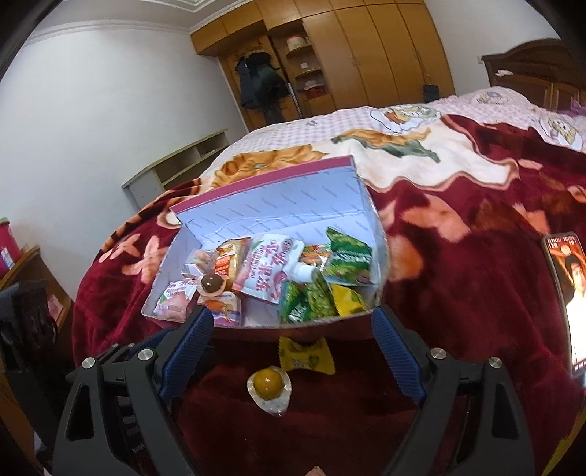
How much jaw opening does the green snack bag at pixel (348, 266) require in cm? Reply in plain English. Roughly 3.6 cm.
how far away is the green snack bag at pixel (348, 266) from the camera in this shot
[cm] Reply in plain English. Somewhere near 18.8 cm.
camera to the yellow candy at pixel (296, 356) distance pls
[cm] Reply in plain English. The camera is 16.8 cm from the yellow candy at pixel (296, 356).
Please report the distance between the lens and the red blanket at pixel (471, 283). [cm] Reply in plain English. Estimated at 13.8 cm.
